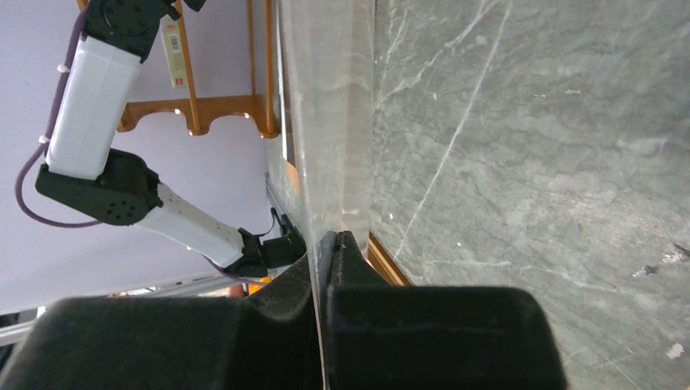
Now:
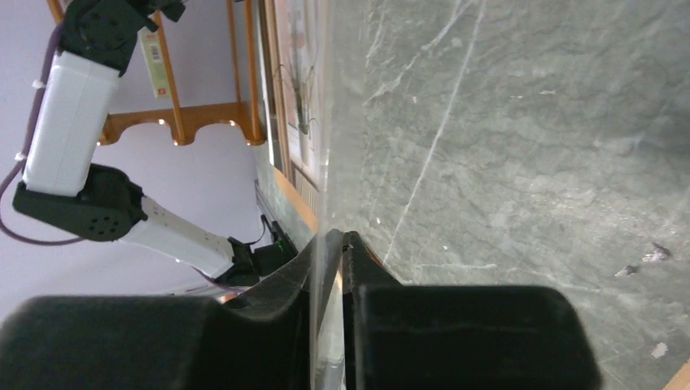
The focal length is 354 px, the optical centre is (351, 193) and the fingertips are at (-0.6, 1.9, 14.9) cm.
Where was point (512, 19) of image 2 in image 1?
[539, 17]
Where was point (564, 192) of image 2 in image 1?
[584, 192]
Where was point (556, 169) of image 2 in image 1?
[577, 168]
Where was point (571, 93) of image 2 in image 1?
[597, 93]
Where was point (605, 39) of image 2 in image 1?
[635, 39]
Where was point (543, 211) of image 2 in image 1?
[562, 210]
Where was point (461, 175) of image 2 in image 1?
[479, 172]
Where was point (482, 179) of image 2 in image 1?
[501, 176]
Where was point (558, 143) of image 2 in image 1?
[581, 142]
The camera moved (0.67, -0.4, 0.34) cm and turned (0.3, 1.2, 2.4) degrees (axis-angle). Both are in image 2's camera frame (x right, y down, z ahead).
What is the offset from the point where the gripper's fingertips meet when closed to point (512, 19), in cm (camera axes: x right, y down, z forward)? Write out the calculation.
In image 1: (539, 17)
Lens distortion: small
With the camera's turn undone = (539, 17) rotated by (-0.3, -1.2, -2.4) degrees = (522, 14)
Disparity in x = 522 − 512 = 10 px
Pixels from centre = 522 − 351 = 171 px
Depth = (focal length × move right − pixels from centre × move ahead) ÷ disparity = (354 × 0.67 − 171 × 0.34) ÷ 10 = (237.18 − 58.14) ÷ 10 = 179.04 ÷ 10 = 17.9 cm
Right of the camera = (x − centre x) × depth ÷ focal length = (512 − 351) × 17.9 ÷ 354 = 8.1 cm
Down from the camera = (y − centre y) × depth ÷ focal length = (19 − 193) × 17.9 ÷ 354 = -8.8 cm
From the fingertips = (right, down, depth) − fingertips = (8.1, -8.8, 17.9) − (-0.6, 1.9, 14.9) = (8.7, -10.7, 3.0) cm
Between the fingers? no
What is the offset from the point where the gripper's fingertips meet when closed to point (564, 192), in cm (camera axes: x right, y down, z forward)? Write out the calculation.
In image 1: (584, 192)
Lens distortion: small
With the camera's turn undone = (584, 192) rotated by (-0.3, -1.2, -2.4) degrees = (573, 184)
Disparity in x = 573 − 564 = 9 px, too small to triangulate
Depth ≈ 16.4 cm
Right of the camera = (x − centre x) × depth ÷ focal length = (564 − 351) × 16.4 ÷ 354 = 9.9 cm
Down from the camera = (y − centre y) × depth ÷ focal length = (192 − 193) × 16.4 ÷ 354 = 0.0 cm
From the fingertips = (right, down, depth) − fingertips = (9.9, 0.0, 16.4) − (-0.6, 1.9, 14.9) = (10.5, -1.9, 1.5) cm
Between the fingers? no
